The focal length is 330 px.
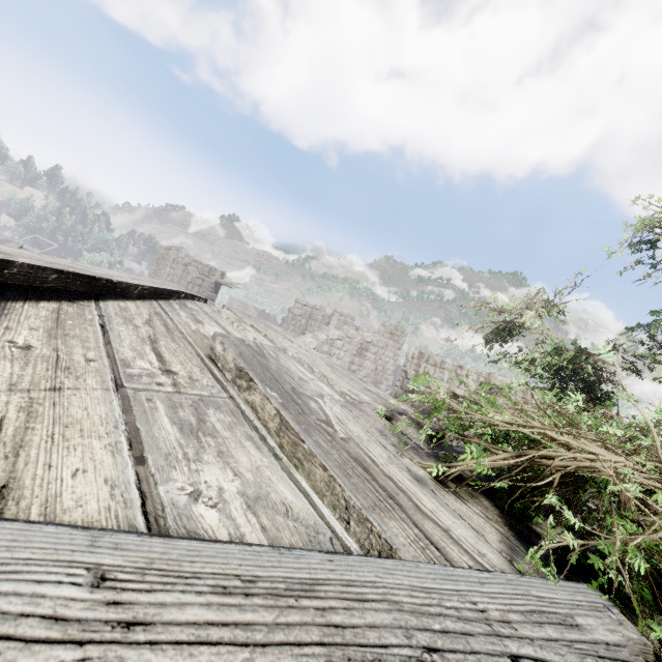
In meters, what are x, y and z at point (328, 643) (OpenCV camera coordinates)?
(0.00, 0.63, 0.66)

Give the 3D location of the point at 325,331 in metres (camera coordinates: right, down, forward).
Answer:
(-0.27, 0.04, 17.34)

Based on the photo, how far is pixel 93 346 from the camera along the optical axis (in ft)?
6.26

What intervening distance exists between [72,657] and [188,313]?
3475 millimetres

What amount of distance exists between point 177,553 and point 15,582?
272mm

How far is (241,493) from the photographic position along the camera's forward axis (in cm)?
120

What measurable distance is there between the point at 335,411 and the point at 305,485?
0.62m

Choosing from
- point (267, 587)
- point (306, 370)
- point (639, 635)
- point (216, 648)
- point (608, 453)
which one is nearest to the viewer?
point (216, 648)

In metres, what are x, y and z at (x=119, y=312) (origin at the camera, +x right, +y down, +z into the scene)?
(-1.74, -0.15, 2.73)

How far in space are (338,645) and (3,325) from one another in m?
2.12

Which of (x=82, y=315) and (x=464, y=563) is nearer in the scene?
(x=464, y=563)

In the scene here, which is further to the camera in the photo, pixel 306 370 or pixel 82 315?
pixel 306 370

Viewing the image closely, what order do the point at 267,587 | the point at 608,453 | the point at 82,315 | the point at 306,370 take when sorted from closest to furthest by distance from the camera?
the point at 267,587, the point at 608,453, the point at 82,315, the point at 306,370

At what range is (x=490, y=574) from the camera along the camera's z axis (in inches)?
42.4

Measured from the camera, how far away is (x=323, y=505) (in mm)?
1326

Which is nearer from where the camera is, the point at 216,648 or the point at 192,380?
the point at 216,648

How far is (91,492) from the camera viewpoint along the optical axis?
957mm

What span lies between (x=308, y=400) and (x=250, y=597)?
1.28m

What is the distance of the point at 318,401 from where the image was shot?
2.03 metres

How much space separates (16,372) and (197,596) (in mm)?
1307

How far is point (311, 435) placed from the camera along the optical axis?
5.11ft

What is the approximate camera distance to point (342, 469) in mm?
1386

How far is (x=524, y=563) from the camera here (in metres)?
1.37
